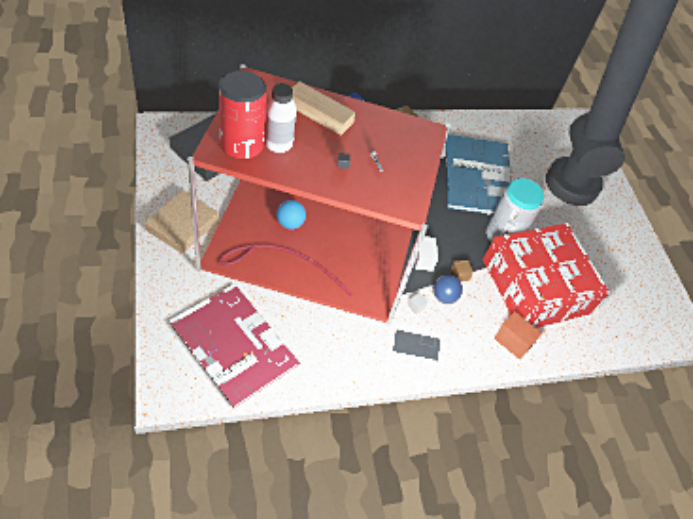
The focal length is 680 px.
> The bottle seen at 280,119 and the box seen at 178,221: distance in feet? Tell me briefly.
Around 1.3 ft.
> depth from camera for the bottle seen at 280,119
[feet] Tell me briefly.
It's roughly 3.3 ft from the lens.
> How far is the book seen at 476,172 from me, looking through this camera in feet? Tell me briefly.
4.9 ft.
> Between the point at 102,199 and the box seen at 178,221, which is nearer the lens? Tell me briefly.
The box seen at 178,221 is the nearer one.
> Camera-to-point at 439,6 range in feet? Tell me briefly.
The point at 439,6 sits about 5.1 ft away.
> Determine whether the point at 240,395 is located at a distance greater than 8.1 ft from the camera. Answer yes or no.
No
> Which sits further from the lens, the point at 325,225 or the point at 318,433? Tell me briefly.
The point at 318,433 is more distant.
